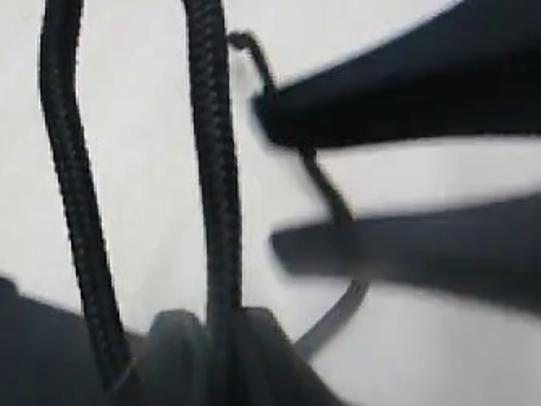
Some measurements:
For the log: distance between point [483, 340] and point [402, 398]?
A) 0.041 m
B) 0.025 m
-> A)
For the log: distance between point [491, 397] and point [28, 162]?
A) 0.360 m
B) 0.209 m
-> B)
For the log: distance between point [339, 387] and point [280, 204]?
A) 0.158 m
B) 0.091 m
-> B)
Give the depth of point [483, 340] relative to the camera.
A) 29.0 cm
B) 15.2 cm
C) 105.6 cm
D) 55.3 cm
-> A)
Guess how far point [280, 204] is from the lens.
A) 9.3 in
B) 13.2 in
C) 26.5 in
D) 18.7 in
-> B)
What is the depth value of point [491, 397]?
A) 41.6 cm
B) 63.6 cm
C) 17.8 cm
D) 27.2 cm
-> D)
